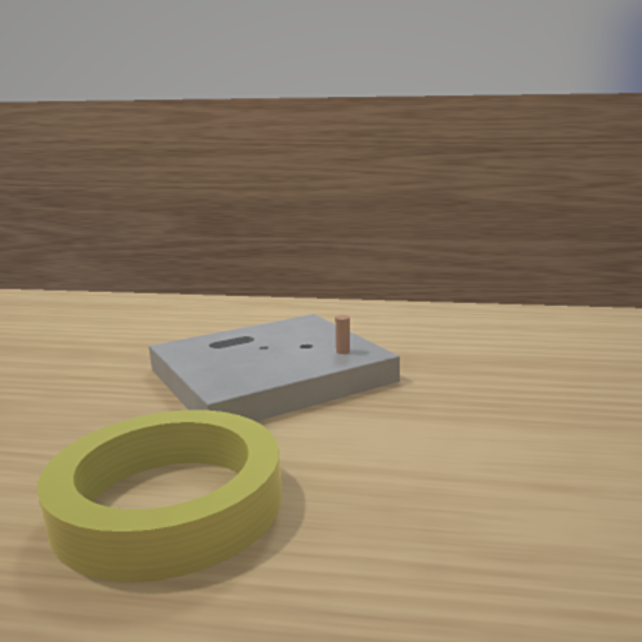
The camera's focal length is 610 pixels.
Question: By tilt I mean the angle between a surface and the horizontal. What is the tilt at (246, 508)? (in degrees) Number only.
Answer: 90

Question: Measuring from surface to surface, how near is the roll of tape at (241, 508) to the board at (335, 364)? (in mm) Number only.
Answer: 18

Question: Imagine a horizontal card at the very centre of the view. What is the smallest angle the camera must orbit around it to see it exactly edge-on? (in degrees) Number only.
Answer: 18

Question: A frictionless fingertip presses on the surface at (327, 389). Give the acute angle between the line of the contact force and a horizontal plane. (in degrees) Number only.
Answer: 0

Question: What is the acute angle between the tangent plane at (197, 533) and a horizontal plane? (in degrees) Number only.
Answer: 90

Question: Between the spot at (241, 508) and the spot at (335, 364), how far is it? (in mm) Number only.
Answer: 164

